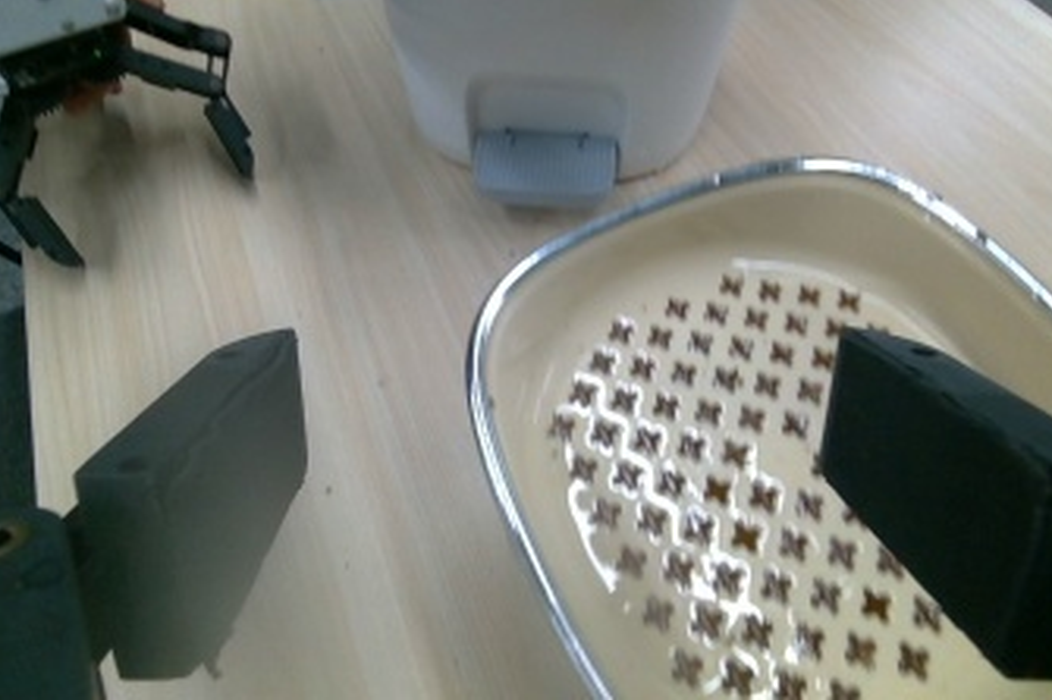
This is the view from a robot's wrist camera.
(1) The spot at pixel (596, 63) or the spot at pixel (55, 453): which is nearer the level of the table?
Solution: The spot at pixel (55, 453).
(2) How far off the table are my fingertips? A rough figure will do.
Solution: 173 millimetres.
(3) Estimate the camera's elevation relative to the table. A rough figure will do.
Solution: 273 millimetres.
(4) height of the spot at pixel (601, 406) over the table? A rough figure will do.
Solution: 103 millimetres.
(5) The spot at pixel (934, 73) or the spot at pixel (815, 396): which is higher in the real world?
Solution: The spot at pixel (815, 396).
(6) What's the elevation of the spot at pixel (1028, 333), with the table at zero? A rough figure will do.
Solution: 121 millimetres.
